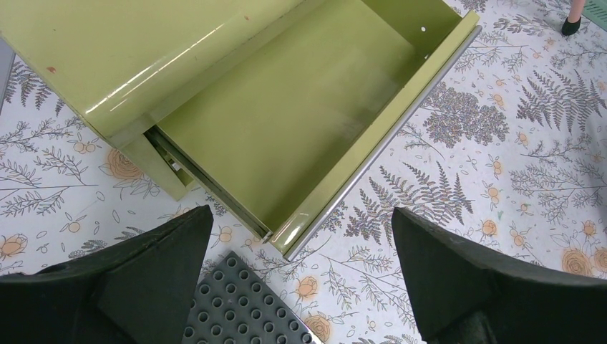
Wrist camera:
Prompt: left or right to line up w/ the dark grey studded plate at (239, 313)?
Response: left

